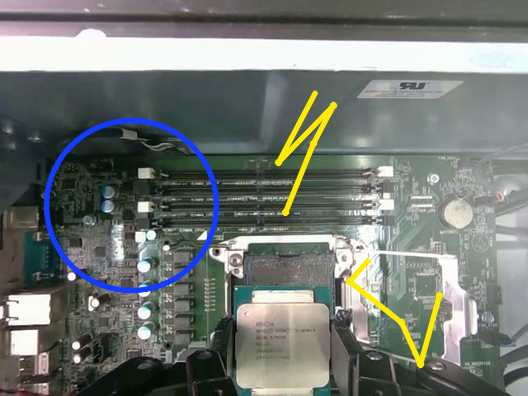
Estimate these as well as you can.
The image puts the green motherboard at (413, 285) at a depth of 8.6 in.
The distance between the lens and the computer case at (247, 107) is 5.1 in.
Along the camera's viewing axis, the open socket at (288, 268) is 8.4 in out.
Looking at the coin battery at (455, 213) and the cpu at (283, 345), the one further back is the coin battery.
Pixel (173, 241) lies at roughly 8.4 in from the camera.
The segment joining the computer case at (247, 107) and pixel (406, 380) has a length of 4.4 in.
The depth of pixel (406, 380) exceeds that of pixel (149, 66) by 1.6 in.
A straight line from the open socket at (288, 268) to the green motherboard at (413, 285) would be 3.4 in long.
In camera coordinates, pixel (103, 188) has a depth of 8.1 in.
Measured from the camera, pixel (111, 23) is 2.6 in away.
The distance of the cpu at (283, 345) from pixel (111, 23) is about 5.4 in.
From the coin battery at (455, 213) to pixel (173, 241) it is 7.3 in.
